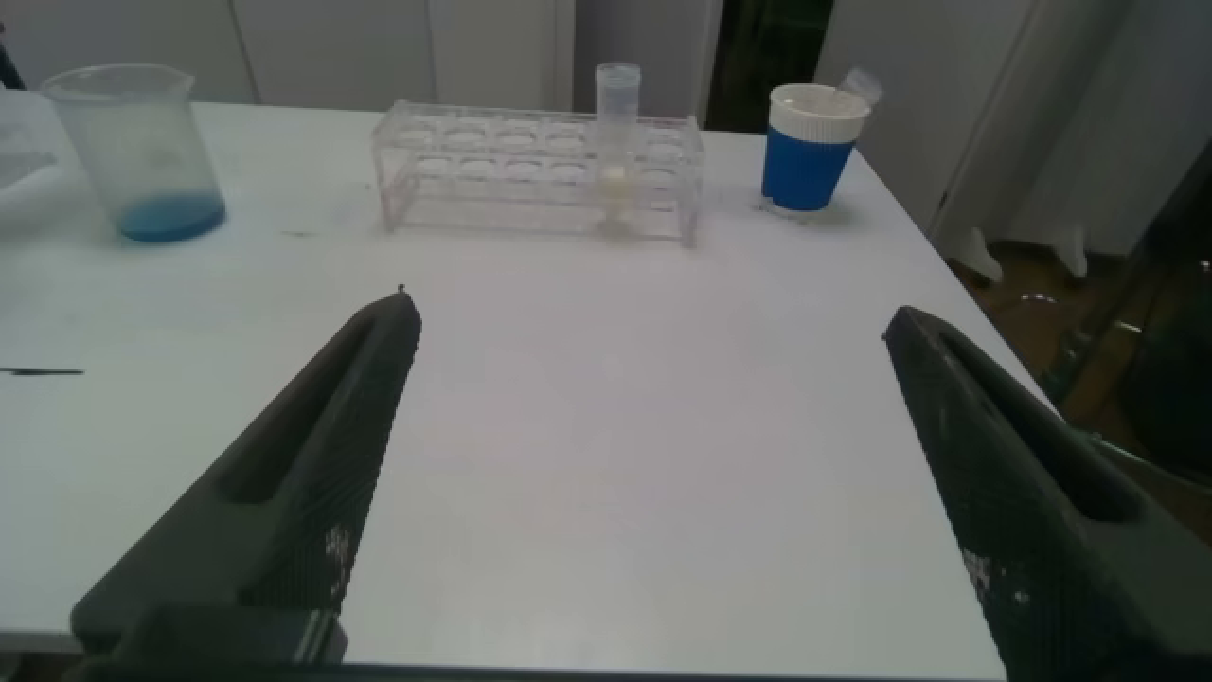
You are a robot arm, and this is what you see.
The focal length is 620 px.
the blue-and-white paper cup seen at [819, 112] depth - 19.5 inches.
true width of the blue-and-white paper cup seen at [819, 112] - 2.5 inches.
